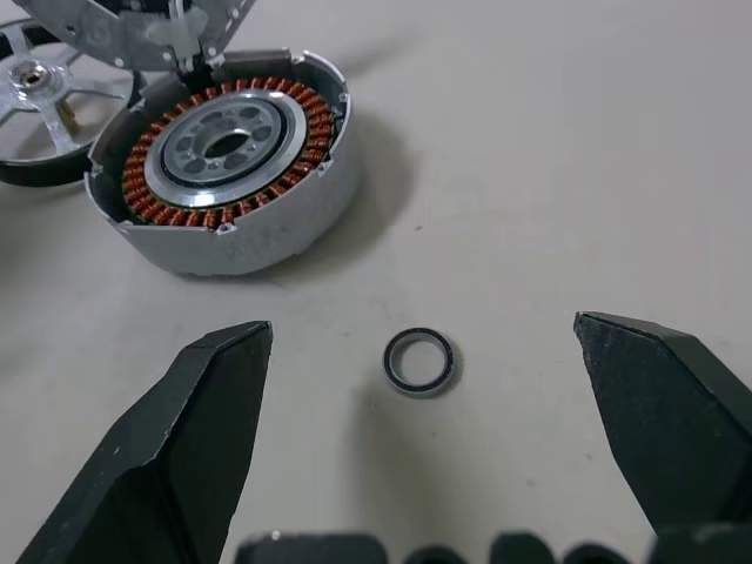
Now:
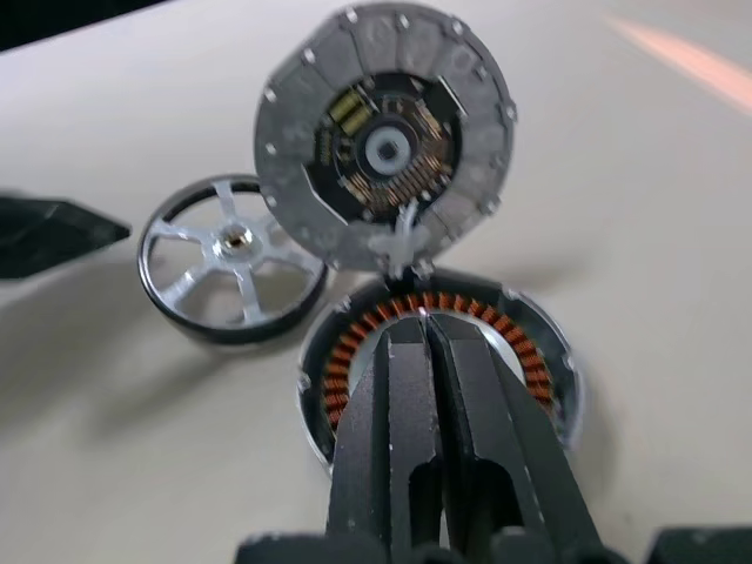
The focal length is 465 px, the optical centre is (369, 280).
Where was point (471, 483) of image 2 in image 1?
on the gripper
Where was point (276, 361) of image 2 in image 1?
hidden
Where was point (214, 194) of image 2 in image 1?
[6, 41]
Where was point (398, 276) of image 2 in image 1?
[189, 68]
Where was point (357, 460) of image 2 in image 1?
on the gripper
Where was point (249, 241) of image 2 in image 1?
[46, 75]
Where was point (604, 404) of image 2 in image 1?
[407, 150]
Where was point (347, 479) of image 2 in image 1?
on the gripper
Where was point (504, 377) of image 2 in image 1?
on the gripper
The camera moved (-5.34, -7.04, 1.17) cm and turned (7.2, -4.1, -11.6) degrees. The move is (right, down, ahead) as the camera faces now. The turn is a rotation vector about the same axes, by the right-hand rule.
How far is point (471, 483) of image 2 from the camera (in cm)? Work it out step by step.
Same point in image 1: it moves with the camera, so can't triangulate
Depth: about 6.4 cm
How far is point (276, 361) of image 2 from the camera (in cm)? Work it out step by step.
Same point in image 1: hidden, so can't triangulate
Depth: about 20.2 cm
